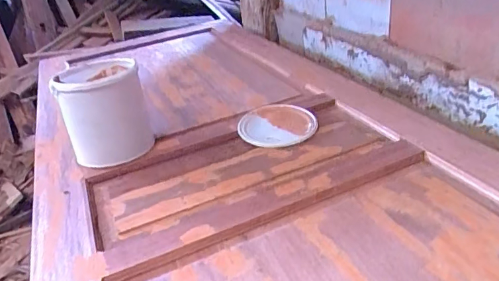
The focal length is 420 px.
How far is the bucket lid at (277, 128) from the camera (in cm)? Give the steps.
Edges: (236, 125), (318, 125)
Real size ≈ 18.8 cm
Size in pixels = 318 - 236 = 82 px
Distance = focal length · real size / size in pixels = 420 · 18.8 / 82 = 96.3 cm
